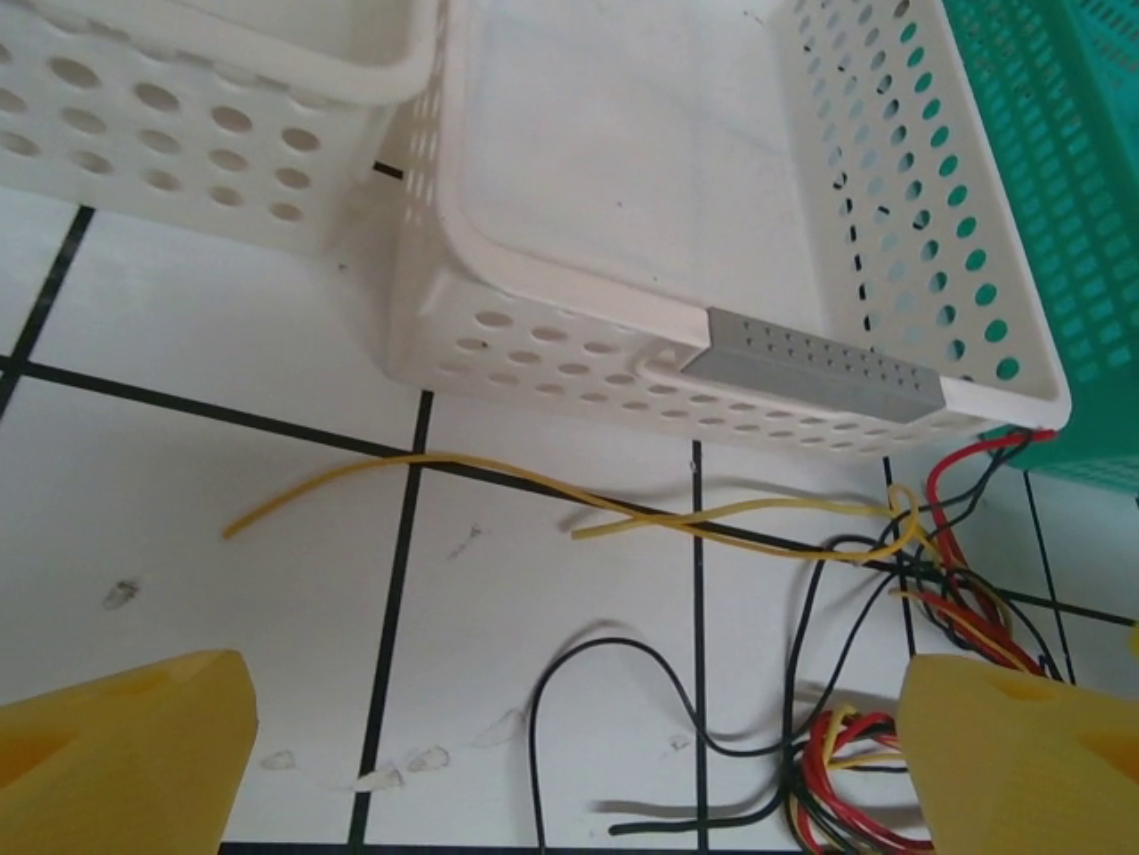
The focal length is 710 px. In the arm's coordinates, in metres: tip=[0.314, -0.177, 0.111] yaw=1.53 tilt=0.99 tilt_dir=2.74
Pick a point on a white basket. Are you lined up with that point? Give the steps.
White basket: at (219, 116)
Spot straight below the gripper: (380, 721)
Offset right in the picture: about -0.063 m
Offset up in the picture: about 0.119 m
Picture right, in the arm's axes = (cos(yaw), sin(yaw)) = (cos(1.53), sin(1.53)) = (0.041, 0.999)
Picture up, in the arm's axes = (-sin(yaw), cos(yaw)) = (-0.999, 0.041)
Move = offset right * picture right + offset up * picture up = -0.063 * (0.041, 0.999) + 0.119 * (-0.999, 0.041) = (-0.121, -0.058) m
Goal = tip + move = (0.314, -0.177) + (-0.121, -0.058) = (0.193, -0.235) m
Length of the move = sqrt((-0.121)^2 + (-0.058)^2) = 0.134 m
Lined up (within 0.02 m)? 0.134 >= 0.02, so no
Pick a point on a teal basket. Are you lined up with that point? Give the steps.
Teal basket: at (1050, 63)
Spot straight below the gripper: (380, 721)
Offset right in the picture: about 0.240 m
Offset up in the picture: about 0.269 m
Picture right, in the arm's axes = (cos(yaw), sin(yaw)) = (cos(1.53), sin(1.53)) = (0.041, 0.999)
Picture up, in the arm's axes = (-sin(yaw), cos(yaw)) = (-0.999, 0.041)
Move = offset right * picture right + offset up * picture up = 0.240 * (0.041, 0.999) + 0.269 * (-0.999, 0.041) = (-0.259, 0.251) m
Goal = tip + move = (0.314, -0.177) + (-0.259, 0.251) = (0.055, 0.074) m
Length of the move = sqrt((-0.259)^2 + 0.251^2) = 0.361 m
Lined up (within 0.02 m)? 0.361 >= 0.02, so no
